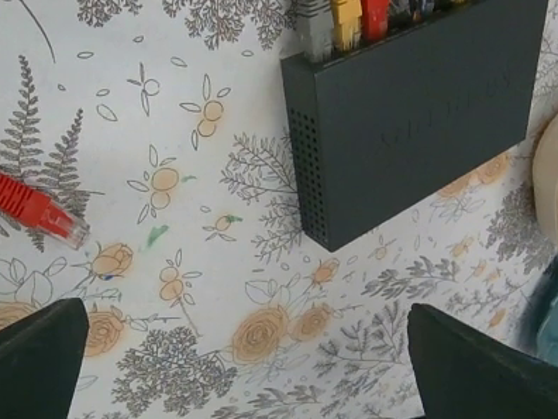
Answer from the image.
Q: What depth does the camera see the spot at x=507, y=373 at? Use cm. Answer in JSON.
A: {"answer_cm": 9.4}
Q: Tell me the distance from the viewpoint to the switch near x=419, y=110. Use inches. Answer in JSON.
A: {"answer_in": 11.2}
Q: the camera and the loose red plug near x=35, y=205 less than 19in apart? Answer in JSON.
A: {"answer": true}
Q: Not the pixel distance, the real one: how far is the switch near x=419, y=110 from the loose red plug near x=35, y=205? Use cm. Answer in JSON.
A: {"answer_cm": 18.7}
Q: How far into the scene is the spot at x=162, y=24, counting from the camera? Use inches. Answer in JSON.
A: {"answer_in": 8.5}
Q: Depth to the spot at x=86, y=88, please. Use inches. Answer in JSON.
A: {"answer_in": 8.2}
